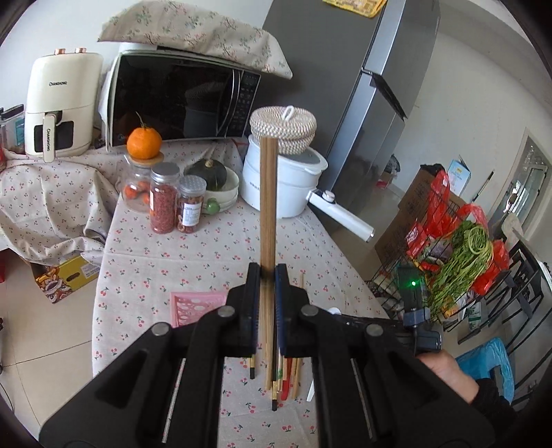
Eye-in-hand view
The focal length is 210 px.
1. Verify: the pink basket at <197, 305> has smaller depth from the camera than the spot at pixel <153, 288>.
Yes
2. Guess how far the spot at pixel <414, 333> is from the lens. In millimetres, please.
Approximately 169 mm
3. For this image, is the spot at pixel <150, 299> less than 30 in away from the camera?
Yes
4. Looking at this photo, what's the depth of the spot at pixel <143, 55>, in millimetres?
Approximately 315 mm
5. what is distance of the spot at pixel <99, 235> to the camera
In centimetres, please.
Approximately 49.9 cm
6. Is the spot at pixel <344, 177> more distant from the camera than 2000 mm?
No
